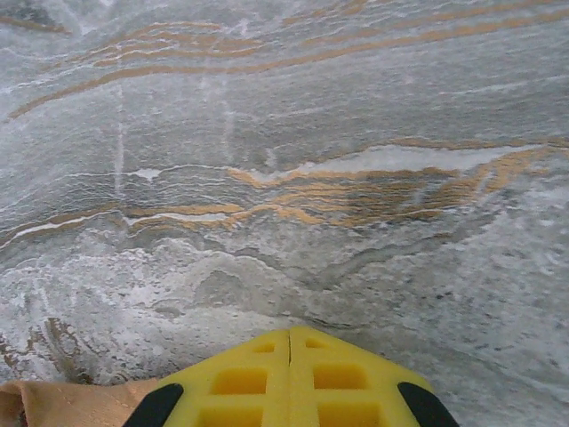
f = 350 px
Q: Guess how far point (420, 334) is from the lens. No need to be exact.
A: From where the picture was taken, point (420, 334) is about 0.09 metres away.
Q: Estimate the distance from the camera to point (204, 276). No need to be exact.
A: In this image, the depth of point (204, 276) is roughly 0.11 metres.
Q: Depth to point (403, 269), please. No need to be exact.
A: The camera's distance to point (403, 269) comes out to 0.09 metres.
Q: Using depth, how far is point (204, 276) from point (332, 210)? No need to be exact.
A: Going straight from point (204, 276) to point (332, 210) covers 0.04 metres.
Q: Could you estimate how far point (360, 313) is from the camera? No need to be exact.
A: The camera is separated from point (360, 313) by 0.09 metres.
